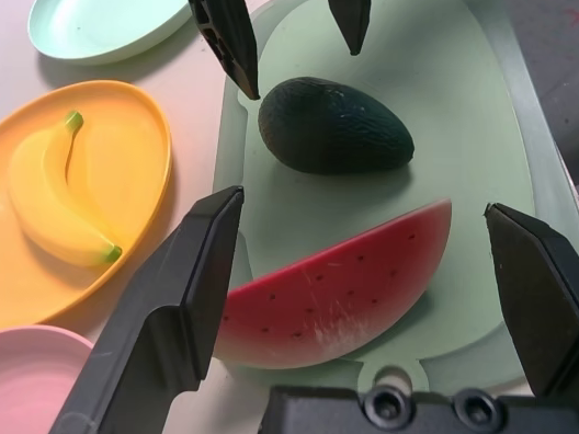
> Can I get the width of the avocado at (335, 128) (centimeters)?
around 5.5 centimeters
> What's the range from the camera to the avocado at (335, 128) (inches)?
around 9.4 inches
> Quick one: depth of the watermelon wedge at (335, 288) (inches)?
around 7.5 inches
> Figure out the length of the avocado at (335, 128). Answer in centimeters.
around 9.3 centimeters
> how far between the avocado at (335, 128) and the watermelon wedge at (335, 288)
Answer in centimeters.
around 9.1 centimeters
